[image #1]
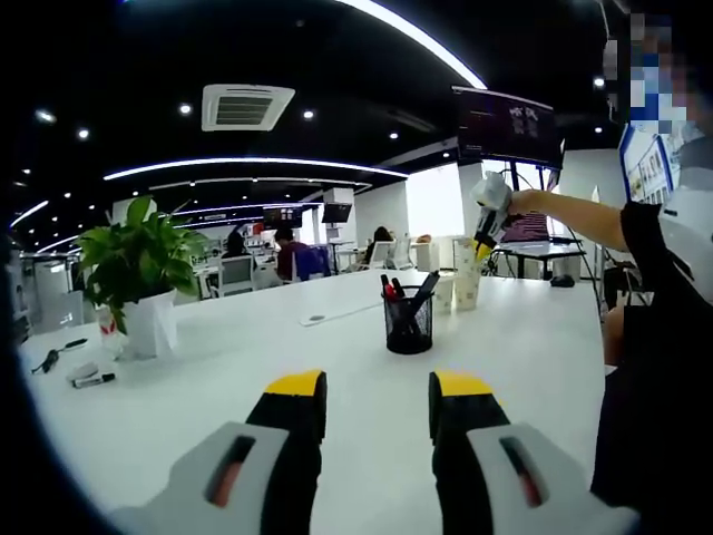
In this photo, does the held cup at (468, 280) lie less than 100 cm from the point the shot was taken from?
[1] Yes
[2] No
[1] Yes
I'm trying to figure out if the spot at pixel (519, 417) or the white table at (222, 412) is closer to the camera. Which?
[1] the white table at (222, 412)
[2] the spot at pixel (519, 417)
[2] the spot at pixel (519, 417)
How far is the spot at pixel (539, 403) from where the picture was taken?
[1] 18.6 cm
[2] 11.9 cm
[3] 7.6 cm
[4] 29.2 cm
[1] 18.6 cm
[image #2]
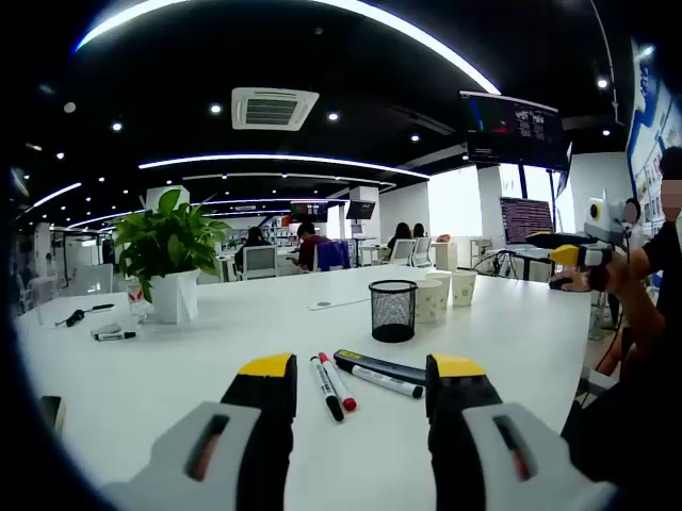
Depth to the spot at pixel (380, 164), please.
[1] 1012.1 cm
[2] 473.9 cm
[2] 473.9 cm
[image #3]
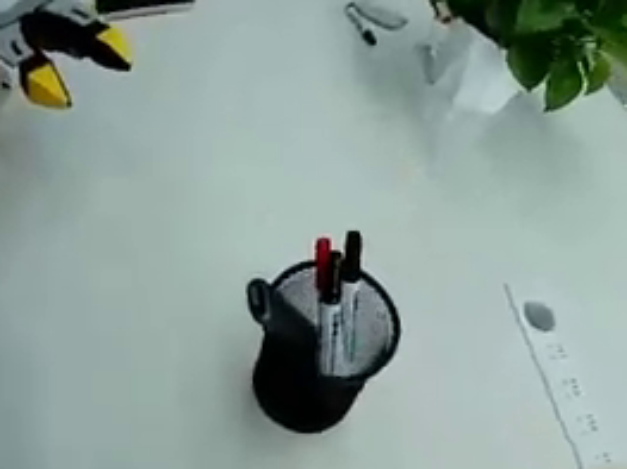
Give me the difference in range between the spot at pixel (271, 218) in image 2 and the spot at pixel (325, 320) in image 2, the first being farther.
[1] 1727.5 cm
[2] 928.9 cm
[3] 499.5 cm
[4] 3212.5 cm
[3] 499.5 cm
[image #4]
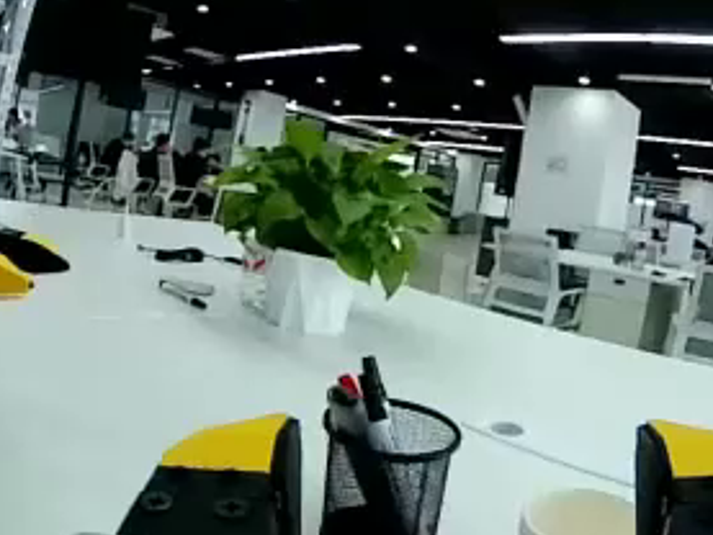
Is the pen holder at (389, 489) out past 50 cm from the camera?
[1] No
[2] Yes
[1] No
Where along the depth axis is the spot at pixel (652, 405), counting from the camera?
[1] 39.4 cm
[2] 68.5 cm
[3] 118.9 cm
[2] 68.5 cm
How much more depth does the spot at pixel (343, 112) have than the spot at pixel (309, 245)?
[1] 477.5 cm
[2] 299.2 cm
[1] 477.5 cm
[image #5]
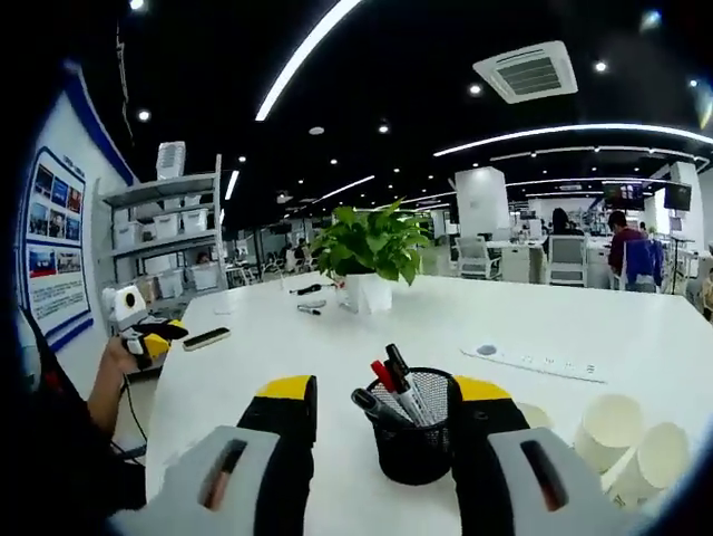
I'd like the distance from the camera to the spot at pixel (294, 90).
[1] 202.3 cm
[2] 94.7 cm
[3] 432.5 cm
[1] 202.3 cm
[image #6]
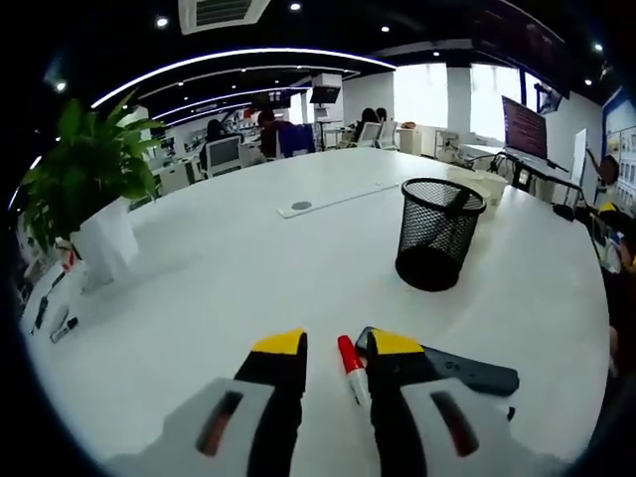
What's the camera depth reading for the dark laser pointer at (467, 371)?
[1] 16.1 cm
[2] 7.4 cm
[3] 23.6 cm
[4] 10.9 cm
[4] 10.9 cm
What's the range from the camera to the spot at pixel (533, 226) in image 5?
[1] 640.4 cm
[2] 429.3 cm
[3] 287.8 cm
[2] 429.3 cm
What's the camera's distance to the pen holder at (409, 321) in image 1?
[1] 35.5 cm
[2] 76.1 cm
[1] 35.5 cm
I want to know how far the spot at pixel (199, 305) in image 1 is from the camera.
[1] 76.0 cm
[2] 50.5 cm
[1] 76.0 cm
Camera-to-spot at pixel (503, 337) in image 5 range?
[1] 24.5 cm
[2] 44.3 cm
[2] 44.3 cm
